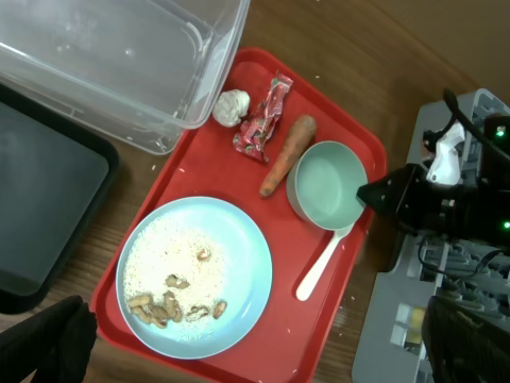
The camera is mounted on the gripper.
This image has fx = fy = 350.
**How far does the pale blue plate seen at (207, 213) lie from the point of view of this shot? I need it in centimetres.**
Approximately 41.9 centimetres.

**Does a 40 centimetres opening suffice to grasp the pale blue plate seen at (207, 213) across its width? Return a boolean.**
True

